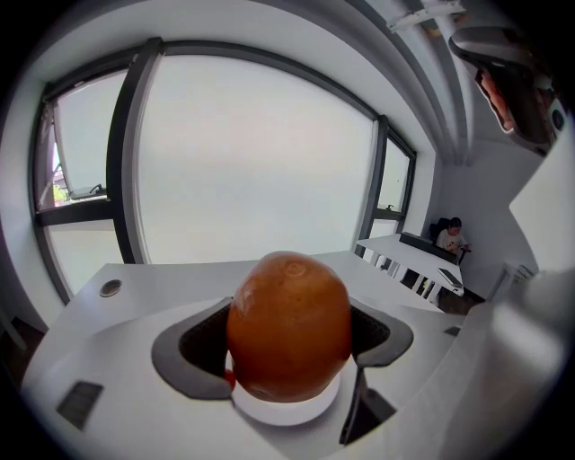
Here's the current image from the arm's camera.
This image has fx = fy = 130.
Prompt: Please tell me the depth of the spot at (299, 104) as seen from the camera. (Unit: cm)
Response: about 62.3 centimetres

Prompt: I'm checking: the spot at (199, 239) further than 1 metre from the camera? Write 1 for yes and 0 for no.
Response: 0

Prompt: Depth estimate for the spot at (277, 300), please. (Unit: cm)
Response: about 6.3 centimetres

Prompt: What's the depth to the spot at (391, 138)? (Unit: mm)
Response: about 948 millimetres

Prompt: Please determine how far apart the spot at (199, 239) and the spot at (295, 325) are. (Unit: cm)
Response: about 75.6 centimetres

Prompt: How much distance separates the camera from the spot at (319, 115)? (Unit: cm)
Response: about 69.3 centimetres

